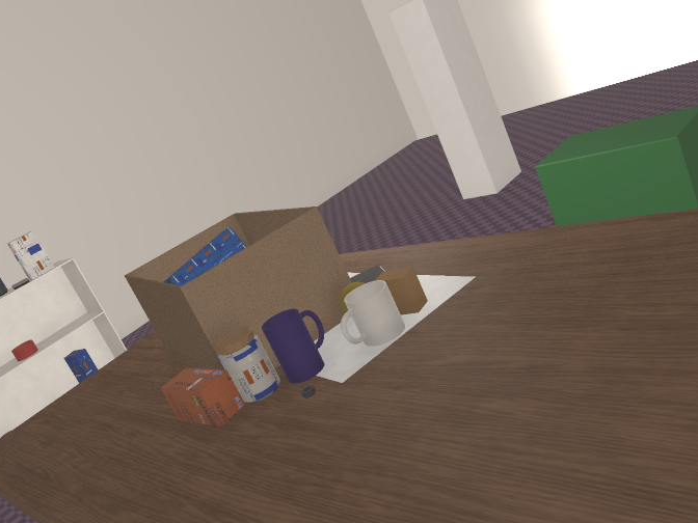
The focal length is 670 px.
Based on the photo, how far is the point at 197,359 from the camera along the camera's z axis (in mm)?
1289

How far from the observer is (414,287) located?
117.6 cm

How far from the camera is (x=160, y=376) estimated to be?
1432 millimetres

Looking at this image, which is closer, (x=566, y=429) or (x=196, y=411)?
(x=566, y=429)

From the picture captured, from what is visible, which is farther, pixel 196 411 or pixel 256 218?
pixel 256 218

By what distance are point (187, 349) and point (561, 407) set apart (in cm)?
78.1

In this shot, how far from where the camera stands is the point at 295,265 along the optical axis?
48.25 inches

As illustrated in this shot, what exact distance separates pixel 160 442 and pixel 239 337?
0.234 metres

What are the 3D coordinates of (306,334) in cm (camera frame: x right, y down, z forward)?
(-7.0, 12.2, 111.0)

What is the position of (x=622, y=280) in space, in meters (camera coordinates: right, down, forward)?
(0.391, 0.028, 0.984)

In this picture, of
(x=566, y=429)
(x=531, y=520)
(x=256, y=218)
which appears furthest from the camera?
(x=256, y=218)

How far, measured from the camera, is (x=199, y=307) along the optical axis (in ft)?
3.708

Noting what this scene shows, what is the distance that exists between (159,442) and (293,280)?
1.205 ft

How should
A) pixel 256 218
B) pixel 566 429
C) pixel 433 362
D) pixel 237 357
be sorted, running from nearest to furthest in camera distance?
1. pixel 566 429
2. pixel 433 362
3. pixel 237 357
4. pixel 256 218

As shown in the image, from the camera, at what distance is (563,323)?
0.942 m

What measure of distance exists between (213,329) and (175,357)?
0.369 meters

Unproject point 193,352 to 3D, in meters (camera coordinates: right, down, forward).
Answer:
(-0.302, 0.177, 1.285)

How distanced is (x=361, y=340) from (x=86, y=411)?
69.5 cm

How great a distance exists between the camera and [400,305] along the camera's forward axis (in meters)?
1.185

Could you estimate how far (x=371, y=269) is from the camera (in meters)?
1.468

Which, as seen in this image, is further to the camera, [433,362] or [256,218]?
[256,218]

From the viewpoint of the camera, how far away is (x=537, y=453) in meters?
0.718

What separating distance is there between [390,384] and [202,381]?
1.073ft
